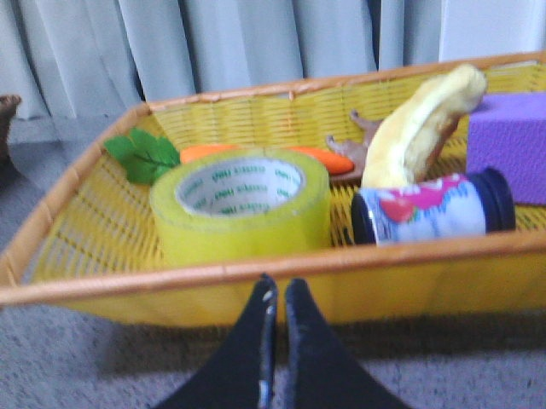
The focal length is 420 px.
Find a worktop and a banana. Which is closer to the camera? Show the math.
Worktop: at (60, 376), depth ~ 21.6 cm
Banana: at (418, 124), depth ~ 30.3 cm
Compare the depths: 21.6 < 30.3
Closer to the camera: worktop
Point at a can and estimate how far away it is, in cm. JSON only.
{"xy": [432, 210], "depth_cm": 22.6}
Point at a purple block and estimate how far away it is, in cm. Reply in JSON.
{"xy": [511, 134], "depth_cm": 27.4}
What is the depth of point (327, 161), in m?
0.342
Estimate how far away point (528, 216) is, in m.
0.286
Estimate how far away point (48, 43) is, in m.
0.617
